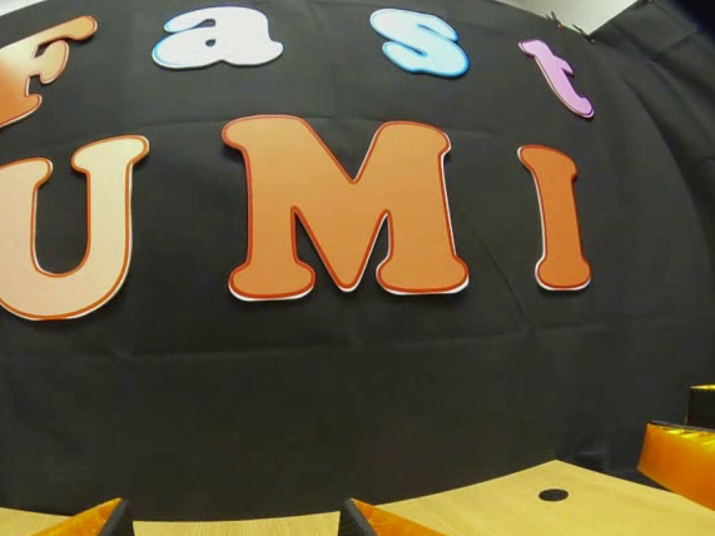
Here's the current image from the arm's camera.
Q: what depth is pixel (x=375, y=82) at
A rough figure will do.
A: 72 cm.
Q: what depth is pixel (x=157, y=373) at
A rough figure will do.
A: 53 cm.
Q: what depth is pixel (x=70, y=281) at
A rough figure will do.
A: 50 cm.
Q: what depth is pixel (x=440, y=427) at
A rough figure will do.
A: 64 cm.
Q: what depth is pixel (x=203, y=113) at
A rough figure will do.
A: 61 cm.
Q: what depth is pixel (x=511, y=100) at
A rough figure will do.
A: 81 cm.
